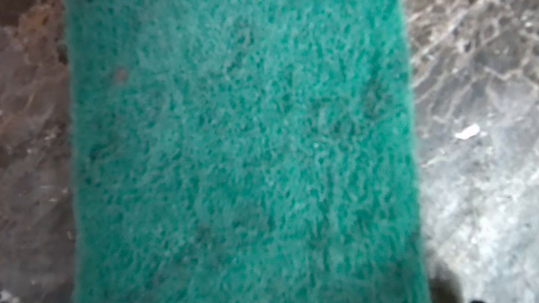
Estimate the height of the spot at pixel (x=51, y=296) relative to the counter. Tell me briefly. The spot at pixel (x=51, y=296) is 0.00 metres above the counter.
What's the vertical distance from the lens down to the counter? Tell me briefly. The camera is 0.10 metres above the counter.
